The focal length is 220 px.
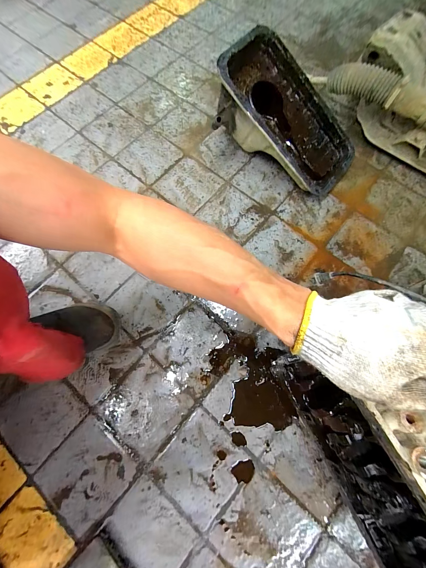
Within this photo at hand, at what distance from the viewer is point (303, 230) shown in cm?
57.5

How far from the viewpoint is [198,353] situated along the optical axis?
19.38 inches

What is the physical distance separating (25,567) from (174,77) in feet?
4.087

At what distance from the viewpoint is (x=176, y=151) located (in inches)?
25.77

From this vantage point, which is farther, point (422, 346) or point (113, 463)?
point (113, 463)

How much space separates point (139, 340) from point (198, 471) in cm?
28.1

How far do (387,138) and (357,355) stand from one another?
28.62 inches

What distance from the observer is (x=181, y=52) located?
2.570 ft

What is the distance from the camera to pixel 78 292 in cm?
53.8

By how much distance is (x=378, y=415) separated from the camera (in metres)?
0.218

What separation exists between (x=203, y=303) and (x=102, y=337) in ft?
0.741

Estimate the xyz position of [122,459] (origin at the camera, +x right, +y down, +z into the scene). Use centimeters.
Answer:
(-17.6, 34.0, 43.4)

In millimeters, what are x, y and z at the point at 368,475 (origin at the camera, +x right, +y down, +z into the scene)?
(191, 235, 275)

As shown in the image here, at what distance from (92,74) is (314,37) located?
2.687ft

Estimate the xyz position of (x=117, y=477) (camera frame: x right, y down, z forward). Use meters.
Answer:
(-0.181, 0.367, 0.425)

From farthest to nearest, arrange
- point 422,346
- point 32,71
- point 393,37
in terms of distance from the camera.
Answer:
point 32,71
point 393,37
point 422,346

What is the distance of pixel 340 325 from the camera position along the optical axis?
0.192 m

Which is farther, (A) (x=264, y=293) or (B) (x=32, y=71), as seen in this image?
(B) (x=32, y=71)

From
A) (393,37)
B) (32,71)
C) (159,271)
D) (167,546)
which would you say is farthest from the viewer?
(32,71)

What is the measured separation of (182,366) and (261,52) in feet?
2.429

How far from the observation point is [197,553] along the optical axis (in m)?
0.394

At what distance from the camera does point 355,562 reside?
38.5cm
